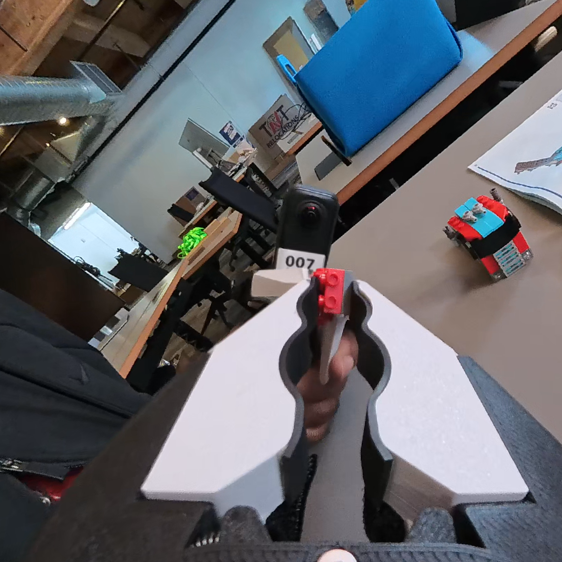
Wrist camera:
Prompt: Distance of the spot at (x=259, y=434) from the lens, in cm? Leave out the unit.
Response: 7.3

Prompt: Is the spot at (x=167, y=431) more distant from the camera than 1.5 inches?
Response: Yes

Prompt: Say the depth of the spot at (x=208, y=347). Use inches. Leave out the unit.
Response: 93.9

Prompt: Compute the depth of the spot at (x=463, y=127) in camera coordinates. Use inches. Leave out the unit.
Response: 39.6

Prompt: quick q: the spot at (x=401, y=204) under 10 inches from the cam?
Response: No

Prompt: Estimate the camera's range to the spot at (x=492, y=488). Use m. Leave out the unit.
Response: 0.057

